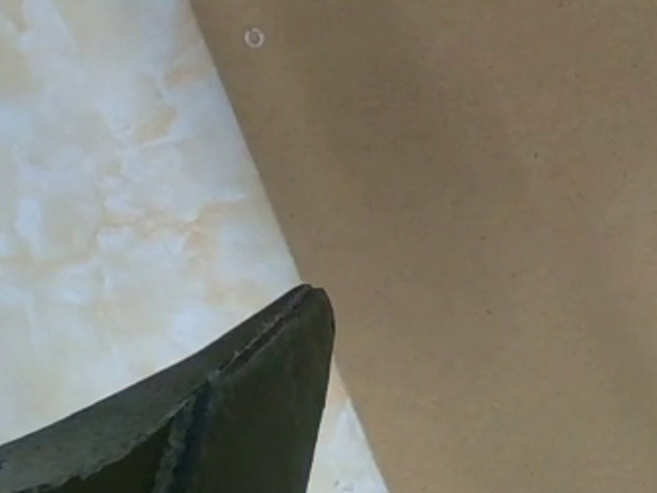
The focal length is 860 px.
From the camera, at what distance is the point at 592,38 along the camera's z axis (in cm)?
19.6

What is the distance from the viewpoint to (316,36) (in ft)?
0.704

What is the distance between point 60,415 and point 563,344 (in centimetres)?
15.5

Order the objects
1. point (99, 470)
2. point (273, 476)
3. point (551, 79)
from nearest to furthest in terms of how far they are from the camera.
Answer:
point (99, 470) → point (273, 476) → point (551, 79)

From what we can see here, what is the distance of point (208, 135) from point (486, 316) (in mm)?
88

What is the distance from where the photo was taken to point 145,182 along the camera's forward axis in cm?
24.4

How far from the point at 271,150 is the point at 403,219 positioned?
0.039 m

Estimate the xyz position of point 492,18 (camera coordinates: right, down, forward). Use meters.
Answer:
(0.039, -0.055, 0.201)

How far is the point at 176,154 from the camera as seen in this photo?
0.782 ft

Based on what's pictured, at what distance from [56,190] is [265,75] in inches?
2.75

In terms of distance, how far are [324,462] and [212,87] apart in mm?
116

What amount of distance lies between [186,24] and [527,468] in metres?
0.155

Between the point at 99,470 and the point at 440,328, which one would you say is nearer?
the point at 99,470

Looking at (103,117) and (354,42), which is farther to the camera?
(103,117)

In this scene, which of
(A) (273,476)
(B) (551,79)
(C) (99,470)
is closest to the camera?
(C) (99,470)

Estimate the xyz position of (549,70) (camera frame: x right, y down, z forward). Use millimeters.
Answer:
(54, -43, 201)

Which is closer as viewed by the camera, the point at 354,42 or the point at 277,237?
the point at 354,42

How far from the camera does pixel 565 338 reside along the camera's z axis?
229 millimetres

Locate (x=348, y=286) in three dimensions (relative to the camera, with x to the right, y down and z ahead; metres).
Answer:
(0.006, 0.011, 0.240)

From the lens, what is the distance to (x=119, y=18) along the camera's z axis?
22.7 cm

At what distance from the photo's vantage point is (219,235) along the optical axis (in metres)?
0.245

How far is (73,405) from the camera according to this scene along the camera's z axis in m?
0.282

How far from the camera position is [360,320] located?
24.4cm
